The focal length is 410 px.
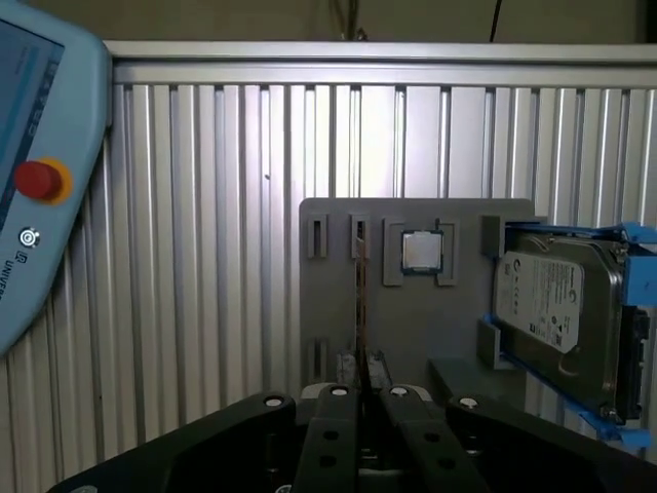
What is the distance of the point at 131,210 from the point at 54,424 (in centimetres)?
21.9

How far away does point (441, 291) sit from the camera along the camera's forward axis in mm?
356

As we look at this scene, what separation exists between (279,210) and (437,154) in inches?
5.76

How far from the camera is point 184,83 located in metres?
0.35

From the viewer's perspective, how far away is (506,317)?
0.33 metres

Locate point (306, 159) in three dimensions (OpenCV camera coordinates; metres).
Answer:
(-0.020, -0.080, 0.353)

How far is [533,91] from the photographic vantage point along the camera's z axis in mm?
353

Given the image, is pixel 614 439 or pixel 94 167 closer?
pixel 614 439

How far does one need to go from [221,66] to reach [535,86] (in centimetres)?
27.2

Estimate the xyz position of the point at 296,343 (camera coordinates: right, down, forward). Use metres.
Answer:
(-0.030, 0.084, 0.369)

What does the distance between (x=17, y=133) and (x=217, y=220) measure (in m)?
0.17

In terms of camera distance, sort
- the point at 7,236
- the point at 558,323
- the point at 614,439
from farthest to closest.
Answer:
the point at 7,236 > the point at 558,323 > the point at 614,439

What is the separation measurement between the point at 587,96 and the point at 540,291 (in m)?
0.19

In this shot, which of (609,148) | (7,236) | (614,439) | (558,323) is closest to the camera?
(614,439)

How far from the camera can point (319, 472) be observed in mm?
74

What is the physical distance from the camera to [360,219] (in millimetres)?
330

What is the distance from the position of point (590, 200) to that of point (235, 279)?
324mm

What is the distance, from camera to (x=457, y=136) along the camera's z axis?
351 mm

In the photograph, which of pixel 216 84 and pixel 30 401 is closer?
pixel 216 84

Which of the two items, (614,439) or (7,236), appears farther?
(7,236)

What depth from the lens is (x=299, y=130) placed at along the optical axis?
0.35 metres

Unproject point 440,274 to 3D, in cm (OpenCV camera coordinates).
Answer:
(9.5, 2.0, 34.7)

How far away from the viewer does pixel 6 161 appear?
1.046 ft
